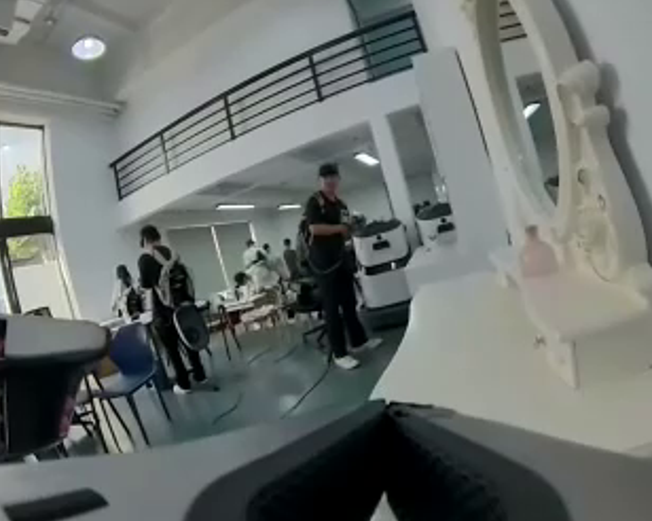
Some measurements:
range to the container at <534, 255> = 0.57 metres.
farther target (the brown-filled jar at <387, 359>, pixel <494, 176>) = Can't see any brown-filled jar.
